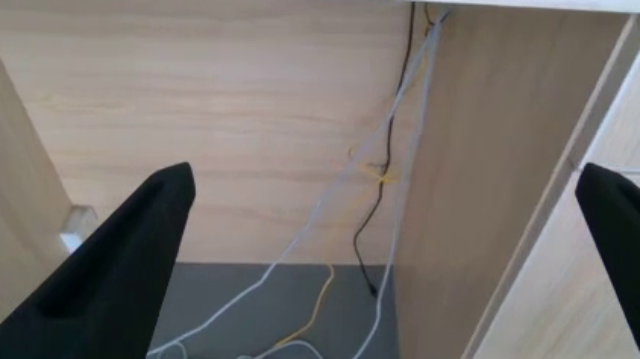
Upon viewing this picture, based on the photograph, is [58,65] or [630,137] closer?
[630,137]

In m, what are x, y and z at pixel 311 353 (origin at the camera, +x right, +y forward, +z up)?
(-0.017, 0.987, -0.350)

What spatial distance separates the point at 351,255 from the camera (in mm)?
1096

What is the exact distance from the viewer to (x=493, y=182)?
1.647 feet

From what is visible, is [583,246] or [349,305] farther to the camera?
[349,305]

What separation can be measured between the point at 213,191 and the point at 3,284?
1.198 ft

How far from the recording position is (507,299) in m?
0.465

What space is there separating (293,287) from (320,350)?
0.152m

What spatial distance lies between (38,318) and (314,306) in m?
1.001

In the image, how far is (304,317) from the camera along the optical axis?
3.396 feet

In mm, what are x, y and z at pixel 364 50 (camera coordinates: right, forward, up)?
(67, 758, 192)

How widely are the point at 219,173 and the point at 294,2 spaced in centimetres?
35.8

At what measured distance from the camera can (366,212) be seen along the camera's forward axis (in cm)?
100.1

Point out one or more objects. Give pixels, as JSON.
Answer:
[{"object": "cables", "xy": [279, 356]}]

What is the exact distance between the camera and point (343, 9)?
28.13 inches

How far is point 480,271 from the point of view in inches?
21.04

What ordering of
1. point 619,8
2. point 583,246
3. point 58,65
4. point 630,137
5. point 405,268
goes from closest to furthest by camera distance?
point 619,8, point 630,137, point 583,246, point 58,65, point 405,268

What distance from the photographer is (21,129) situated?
2.754 feet
